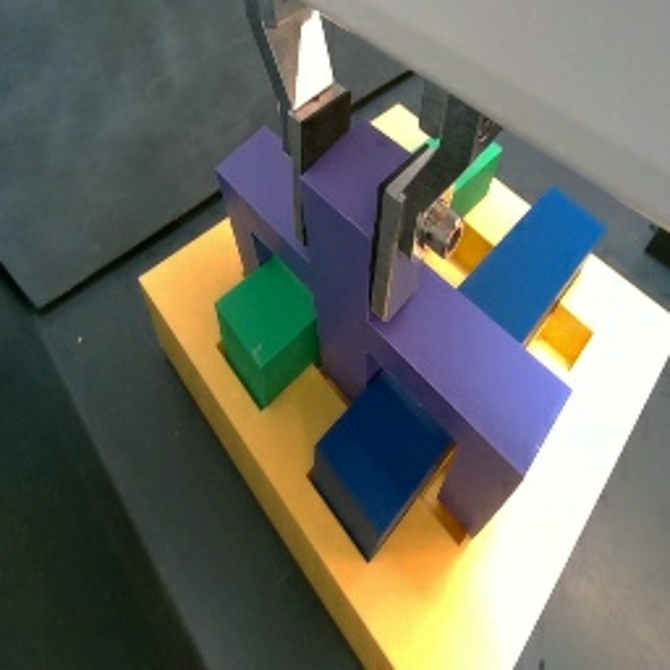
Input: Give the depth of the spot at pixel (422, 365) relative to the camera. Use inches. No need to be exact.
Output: 5 inches
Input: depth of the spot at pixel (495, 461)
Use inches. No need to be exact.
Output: 5 inches
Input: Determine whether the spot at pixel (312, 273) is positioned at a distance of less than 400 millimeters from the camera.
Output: yep
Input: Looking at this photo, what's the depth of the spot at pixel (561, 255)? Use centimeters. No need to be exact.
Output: 22 centimeters
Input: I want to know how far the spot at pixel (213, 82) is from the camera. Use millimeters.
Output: 336 millimeters
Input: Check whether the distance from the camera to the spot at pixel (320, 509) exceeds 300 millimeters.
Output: nope
